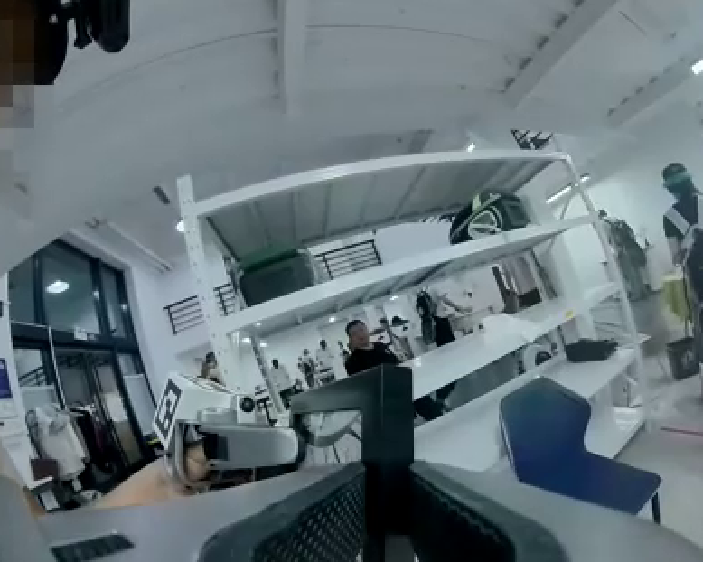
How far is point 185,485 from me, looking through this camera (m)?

Approximately 0.195 m.

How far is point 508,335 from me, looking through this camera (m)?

Approximately 0.985 m.

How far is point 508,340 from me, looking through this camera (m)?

Approximately 0.954 m.

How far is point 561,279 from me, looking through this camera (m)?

Approximately 1.593 m.

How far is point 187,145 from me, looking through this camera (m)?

Approximately 1.606 m.

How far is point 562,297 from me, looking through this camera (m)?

Approximately 1.493 m.

